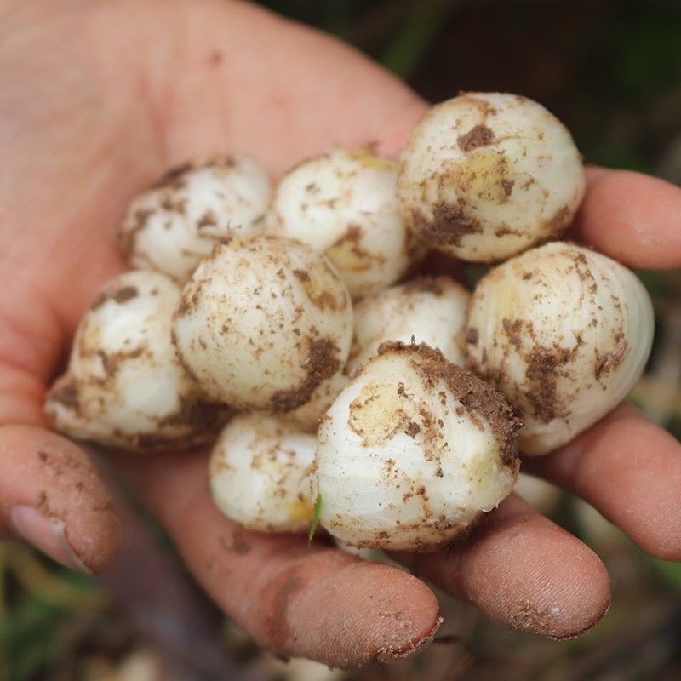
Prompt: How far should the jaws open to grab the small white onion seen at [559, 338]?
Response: 3.2 centimetres

